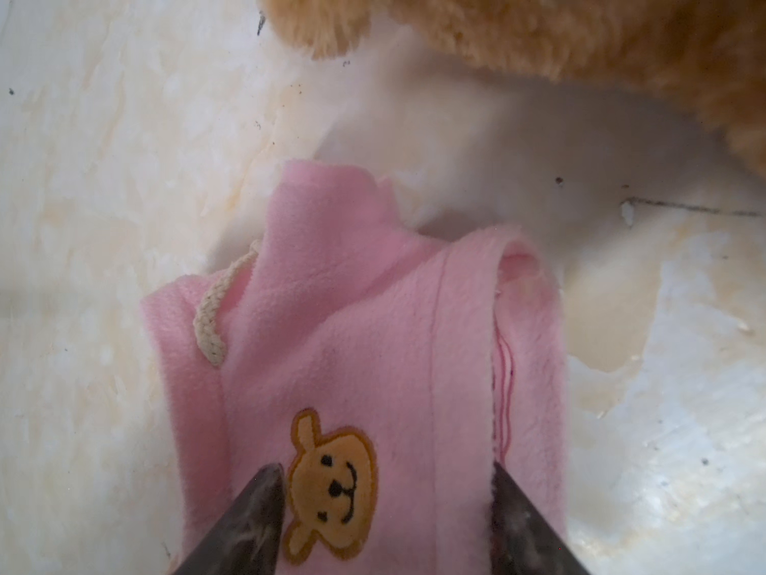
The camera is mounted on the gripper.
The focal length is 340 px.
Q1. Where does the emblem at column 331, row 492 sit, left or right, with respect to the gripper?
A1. From what I can see, left.

